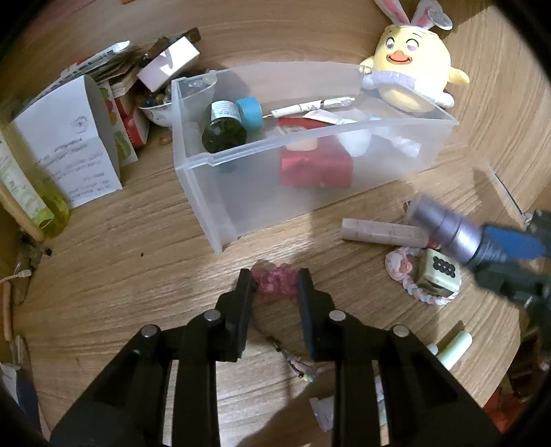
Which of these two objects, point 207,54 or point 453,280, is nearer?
point 453,280

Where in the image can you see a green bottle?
(31, 196)

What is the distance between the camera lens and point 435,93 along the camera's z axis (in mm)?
203

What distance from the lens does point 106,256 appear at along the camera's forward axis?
0.450 ft

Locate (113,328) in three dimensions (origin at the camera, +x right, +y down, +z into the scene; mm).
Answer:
(-116, 76, 105)

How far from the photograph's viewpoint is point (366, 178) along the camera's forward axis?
0.519ft

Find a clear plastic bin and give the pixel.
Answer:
[207,172]

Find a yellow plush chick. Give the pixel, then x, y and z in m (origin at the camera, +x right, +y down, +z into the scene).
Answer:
(413, 72), at (0.214, -0.232, 0.212)

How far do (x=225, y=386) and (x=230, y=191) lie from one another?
11.1 centimetres

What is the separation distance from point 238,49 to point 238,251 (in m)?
0.298

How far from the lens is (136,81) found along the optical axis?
16.9 cm

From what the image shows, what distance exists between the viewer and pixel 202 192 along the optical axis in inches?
3.69

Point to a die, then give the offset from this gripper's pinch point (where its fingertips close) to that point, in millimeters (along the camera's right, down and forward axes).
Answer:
(439, 275), offset (112, 1, -22)

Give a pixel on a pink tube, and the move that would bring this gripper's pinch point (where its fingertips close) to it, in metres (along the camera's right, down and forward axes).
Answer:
[382,234], offset (0.075, -0.027, 0.004)

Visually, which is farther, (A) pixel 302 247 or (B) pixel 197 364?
(A) pixel 302 247

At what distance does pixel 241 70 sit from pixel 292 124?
3.37 inches

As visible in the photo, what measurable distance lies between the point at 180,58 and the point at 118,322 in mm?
265

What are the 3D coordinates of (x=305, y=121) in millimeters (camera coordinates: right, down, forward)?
(36, -120, 229)

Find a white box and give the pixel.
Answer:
(69, 144)

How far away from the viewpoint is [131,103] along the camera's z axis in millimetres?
172

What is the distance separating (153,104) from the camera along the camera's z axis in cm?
18.6

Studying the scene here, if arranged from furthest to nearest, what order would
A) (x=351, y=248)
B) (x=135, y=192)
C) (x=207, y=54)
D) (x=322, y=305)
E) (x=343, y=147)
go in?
(x=207, y=54), (x=135, y=192), (x=351, y=248), (x=343, y=147), (x=322, y=305)

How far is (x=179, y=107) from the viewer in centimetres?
11.5
